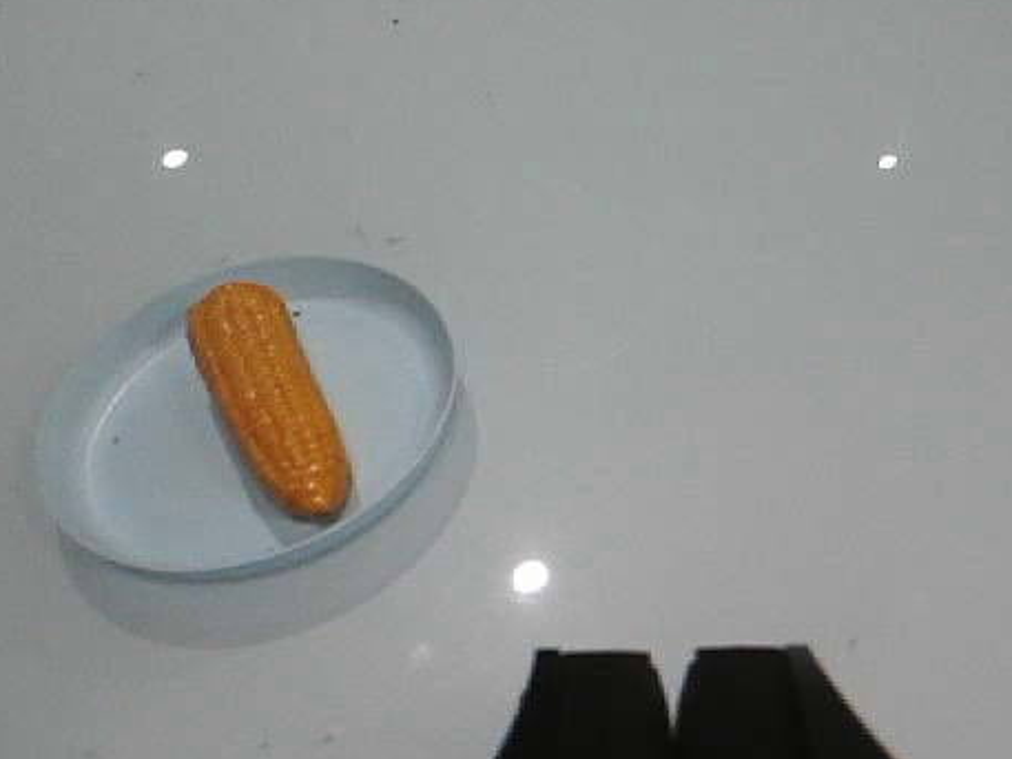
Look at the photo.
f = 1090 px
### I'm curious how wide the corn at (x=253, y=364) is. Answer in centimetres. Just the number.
4

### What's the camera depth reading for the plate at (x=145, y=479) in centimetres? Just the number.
49

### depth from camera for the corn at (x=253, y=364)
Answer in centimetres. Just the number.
47

